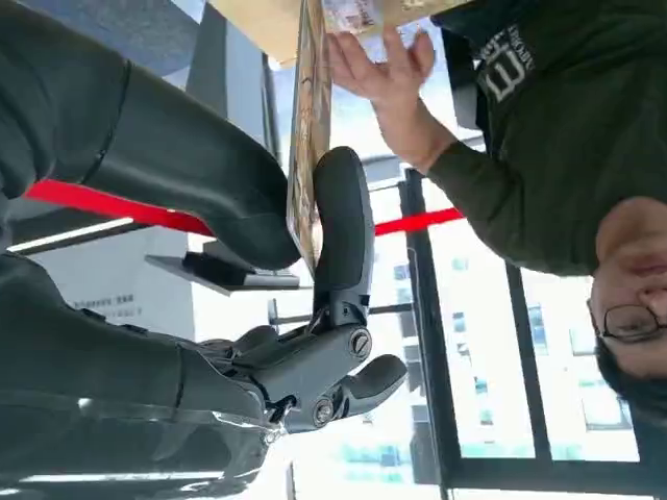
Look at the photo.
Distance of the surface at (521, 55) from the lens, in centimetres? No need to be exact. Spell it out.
seventy-nine centimetres
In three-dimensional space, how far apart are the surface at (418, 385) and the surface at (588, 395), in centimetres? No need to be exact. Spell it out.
one hundred five centimetres
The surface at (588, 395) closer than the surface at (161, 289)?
yes
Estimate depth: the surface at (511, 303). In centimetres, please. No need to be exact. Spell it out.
three hundred three centimetres
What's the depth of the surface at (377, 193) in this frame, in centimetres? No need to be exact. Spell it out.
three hundred sixty-six centimetres
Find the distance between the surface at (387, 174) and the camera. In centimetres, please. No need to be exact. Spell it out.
three hundred forty-nine centimetres
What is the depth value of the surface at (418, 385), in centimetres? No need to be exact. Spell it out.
three hundred seventeen centimetres
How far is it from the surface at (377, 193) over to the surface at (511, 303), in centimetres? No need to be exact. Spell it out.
one hundred thirty-three centimetres
